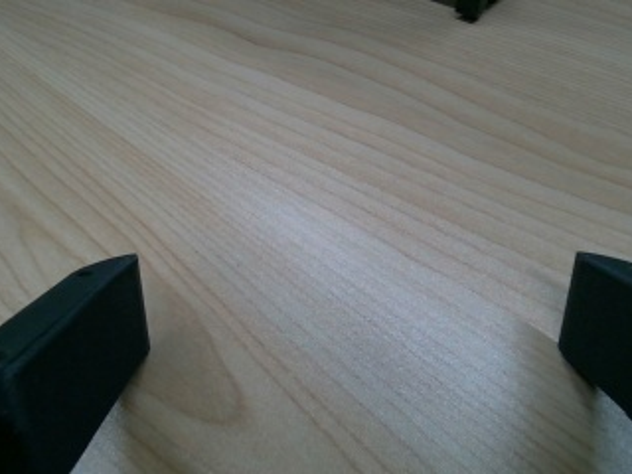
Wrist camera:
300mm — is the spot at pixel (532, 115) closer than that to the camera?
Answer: yes
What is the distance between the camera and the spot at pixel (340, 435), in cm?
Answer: 11.9
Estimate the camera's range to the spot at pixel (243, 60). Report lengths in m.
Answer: 0.232
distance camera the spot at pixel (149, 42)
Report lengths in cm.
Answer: 24.3
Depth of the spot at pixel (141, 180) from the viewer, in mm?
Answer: 178
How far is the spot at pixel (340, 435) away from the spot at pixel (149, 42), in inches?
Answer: 9.1
